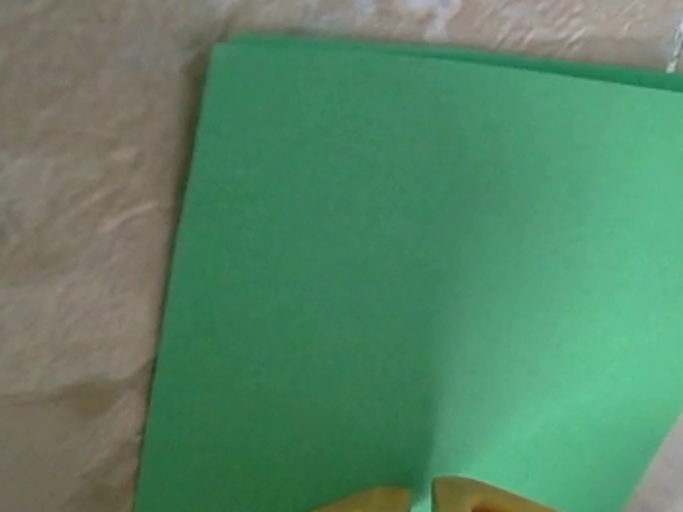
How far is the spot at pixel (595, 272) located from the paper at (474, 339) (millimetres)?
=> Roughly 18 millimetres
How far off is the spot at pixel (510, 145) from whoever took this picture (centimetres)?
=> Roughly 6.8 centimetres
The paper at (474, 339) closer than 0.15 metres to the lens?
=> Yes
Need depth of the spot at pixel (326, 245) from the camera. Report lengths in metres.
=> Roughly 0.063 metres
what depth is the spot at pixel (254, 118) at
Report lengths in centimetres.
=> Roughly 5.3 centimetres
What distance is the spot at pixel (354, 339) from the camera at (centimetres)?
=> Roughly 7.1 centimetres
